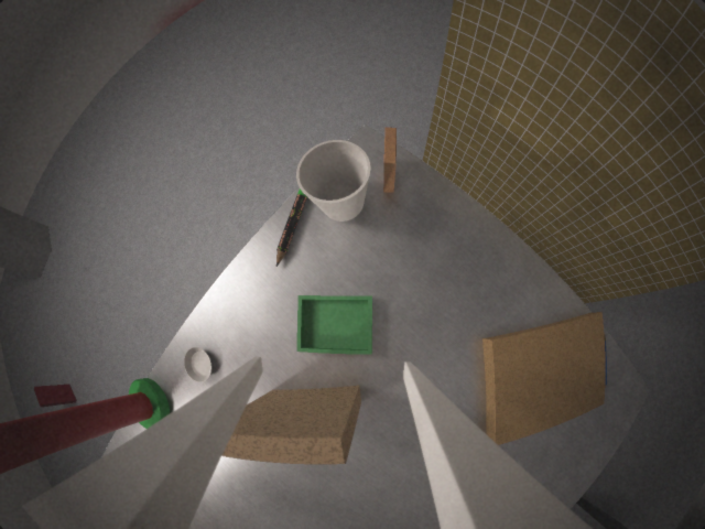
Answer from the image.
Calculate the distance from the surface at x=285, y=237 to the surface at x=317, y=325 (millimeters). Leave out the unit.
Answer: 119
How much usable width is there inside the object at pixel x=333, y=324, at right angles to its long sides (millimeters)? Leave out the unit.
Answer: 59
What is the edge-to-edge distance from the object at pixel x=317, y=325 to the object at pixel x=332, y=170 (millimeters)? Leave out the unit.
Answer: 96
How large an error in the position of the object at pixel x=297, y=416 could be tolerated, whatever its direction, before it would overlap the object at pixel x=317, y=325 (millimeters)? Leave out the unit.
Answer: 41
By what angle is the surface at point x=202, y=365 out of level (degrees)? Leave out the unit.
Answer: 0
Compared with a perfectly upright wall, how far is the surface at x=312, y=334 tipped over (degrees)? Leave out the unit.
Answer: 90
